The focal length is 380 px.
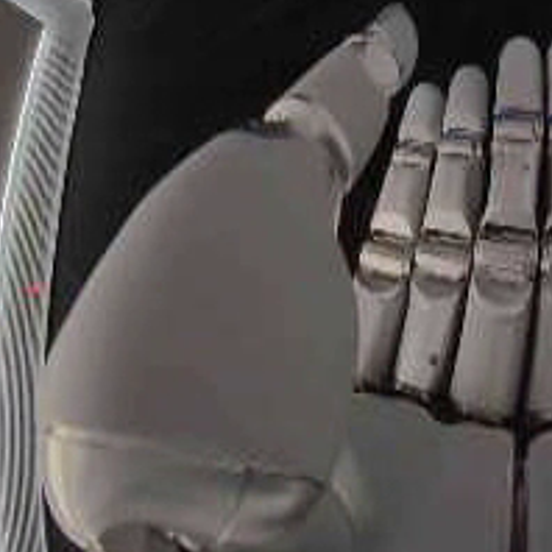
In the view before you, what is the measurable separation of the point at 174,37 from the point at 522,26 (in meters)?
1.02

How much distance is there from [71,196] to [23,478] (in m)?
1.07

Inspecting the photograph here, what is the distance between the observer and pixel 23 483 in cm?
151.2

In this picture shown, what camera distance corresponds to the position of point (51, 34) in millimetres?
1433

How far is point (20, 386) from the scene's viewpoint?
59.23 inches

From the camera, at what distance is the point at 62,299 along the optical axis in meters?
1.53

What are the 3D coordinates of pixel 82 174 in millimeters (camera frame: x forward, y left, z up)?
(1460, 820, 309)

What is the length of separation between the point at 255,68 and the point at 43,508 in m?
1.82

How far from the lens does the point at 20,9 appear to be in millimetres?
1319

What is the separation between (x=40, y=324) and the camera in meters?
1.56

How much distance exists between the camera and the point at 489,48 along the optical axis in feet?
1.78

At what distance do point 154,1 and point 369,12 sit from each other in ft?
2.96

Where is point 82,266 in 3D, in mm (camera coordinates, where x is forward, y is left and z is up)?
(1413, 766, 5)

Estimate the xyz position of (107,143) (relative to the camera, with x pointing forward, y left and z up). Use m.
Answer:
(1.329, 0.650, 0.378)

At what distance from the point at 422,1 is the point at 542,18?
23.9cm

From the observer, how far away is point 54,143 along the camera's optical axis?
1.52 m

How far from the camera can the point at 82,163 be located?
146.7 cm

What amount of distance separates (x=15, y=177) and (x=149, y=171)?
80.1cm
